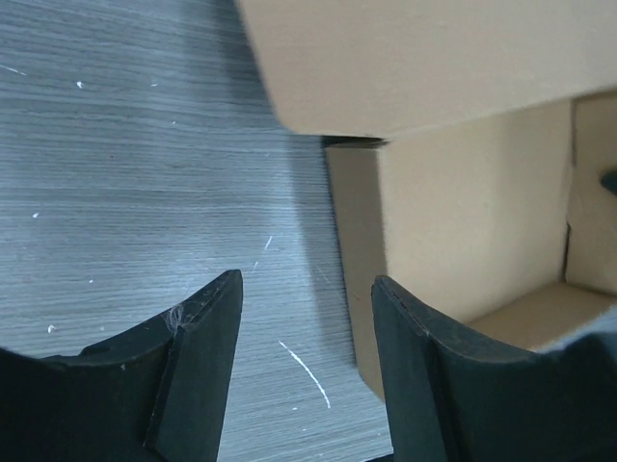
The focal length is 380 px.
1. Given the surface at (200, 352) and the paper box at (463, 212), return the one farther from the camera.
The paper box at (463, 212).
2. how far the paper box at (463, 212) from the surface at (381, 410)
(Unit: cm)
Best guess: 18.4 cm.
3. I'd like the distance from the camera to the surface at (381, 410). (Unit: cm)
32.6 cm.
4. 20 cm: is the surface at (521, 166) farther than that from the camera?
yep
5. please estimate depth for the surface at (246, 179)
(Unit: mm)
It's roughly 239 mm from the lens.
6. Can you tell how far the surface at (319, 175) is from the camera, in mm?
The depth is 258 mm.
